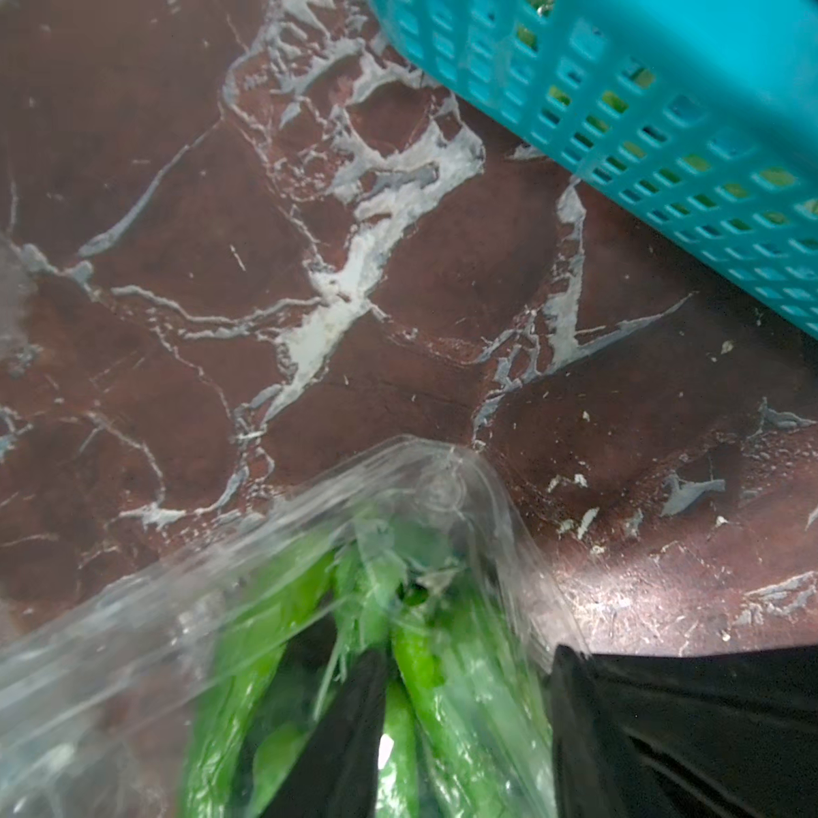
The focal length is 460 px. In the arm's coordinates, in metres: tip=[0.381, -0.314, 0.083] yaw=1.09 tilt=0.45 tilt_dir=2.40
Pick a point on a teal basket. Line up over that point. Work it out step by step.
Teal basket: pixel (731, 114)
Where the gripper would land: (441, 554)
Gap right in the image: about 0.046 m
Gap up in the image: about 0.100 m
Image right, in the arm's axes = (cos(yaw), sin(yaw)) = (cos(1.09), sin(1.09)) = (0.462, 0.887)
Image up, in the arm's axes = (-sin(yaw), cos(yaw)) = (-0.887, 0.462)
Move = gap right * image right + gap up * image up = 0.046 * (0.462, 0.887) + 0.100 * (-0.887, 0.462) = (-0.067, 0.087) m
New position = tip + move = (0.381, -0.314) + (-0.067, 0.087) = (0.314, -0.227) m
Length of the move = sqrt((-0.067)^2 + 0.087^2) = 0.110 m
Lined up to begin with (within 0.02 m)? 0.110 >= 0.02, so no
